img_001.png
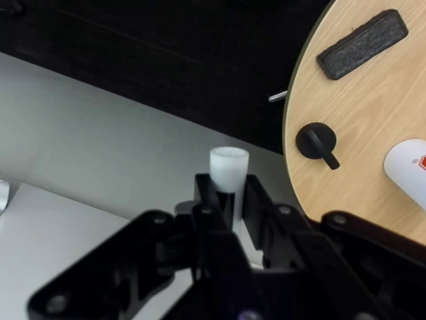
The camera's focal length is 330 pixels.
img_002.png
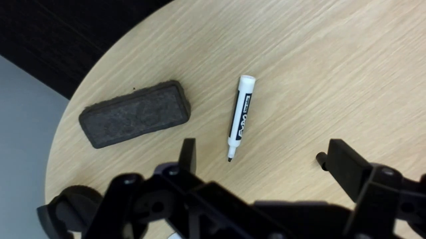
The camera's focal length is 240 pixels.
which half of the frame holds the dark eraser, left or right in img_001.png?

right

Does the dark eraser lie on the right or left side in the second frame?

left

